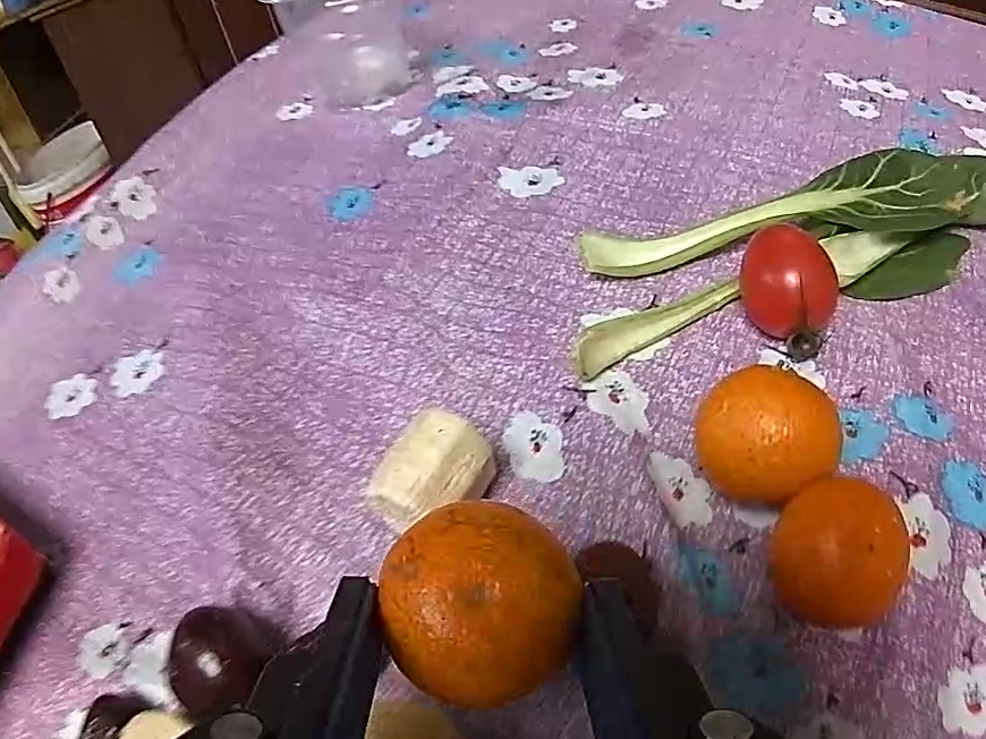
Q: If the red tomato at (785, 274) were nudged slightly to the left in the image, would the gap between it and the large orange at (477, 587) in the photo shrink?
A: yes
Q: With focus locked on the red tomato at (785, 274), does the large orange at (477, 587) sit behind the focus or in front of the focus?
A: in front of the focus
Q: Once the picture is rotated 180 degrees, which would have the smaller top-origin y pixel value, the large orange at (477, 587) or the red tomato at (785, 274)?
A: the large orange
Q: Zoomed in at the top of this image and scrolling down, which of the large orange at (477, 587) or the red tomato at (785, 274) comes into view first?
A: the red tomato
Q: To make the large orange at (477, 587)'s bounding box enclose the red tomato at (785, 274) as well, do you extend it on the left or right side?
A: right
